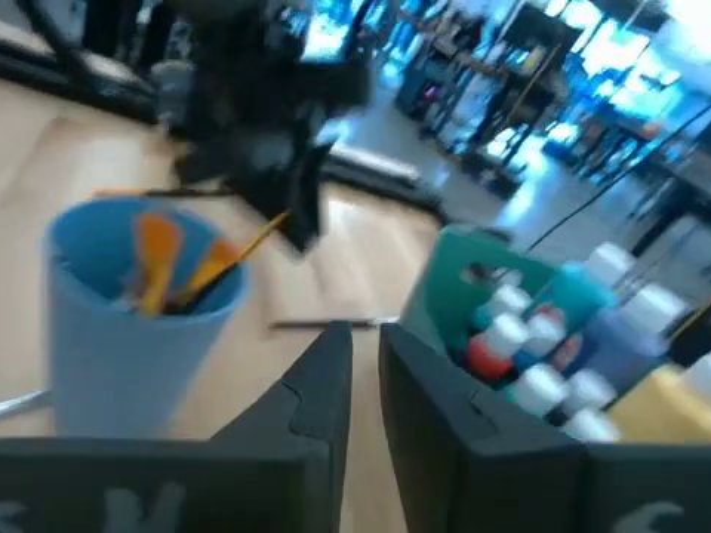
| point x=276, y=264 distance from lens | 0.46 m |
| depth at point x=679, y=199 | 2.56 m |
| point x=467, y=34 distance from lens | 4.83 m |
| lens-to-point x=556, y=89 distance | 4.47 m |
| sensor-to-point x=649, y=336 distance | 0.34 m |
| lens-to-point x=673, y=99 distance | 4.38 m |
